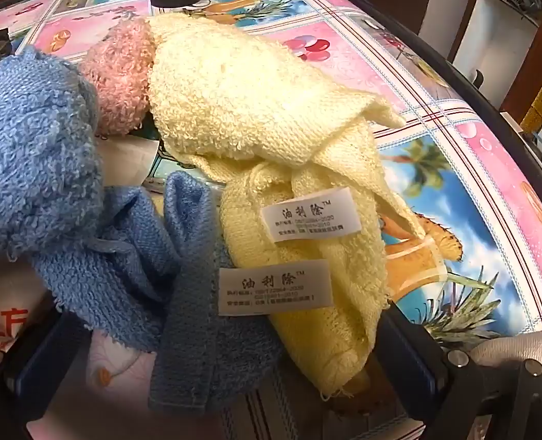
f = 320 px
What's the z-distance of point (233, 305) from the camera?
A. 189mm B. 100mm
B. 100mm
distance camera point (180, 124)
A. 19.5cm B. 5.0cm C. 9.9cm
C. 9.9cm
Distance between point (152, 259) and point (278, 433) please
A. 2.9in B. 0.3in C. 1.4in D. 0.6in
A. 2.9in
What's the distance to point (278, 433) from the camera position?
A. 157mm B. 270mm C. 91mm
C. 91mm
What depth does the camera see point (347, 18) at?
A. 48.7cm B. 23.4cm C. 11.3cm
B. 23.4cm
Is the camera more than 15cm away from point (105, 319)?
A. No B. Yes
A. No
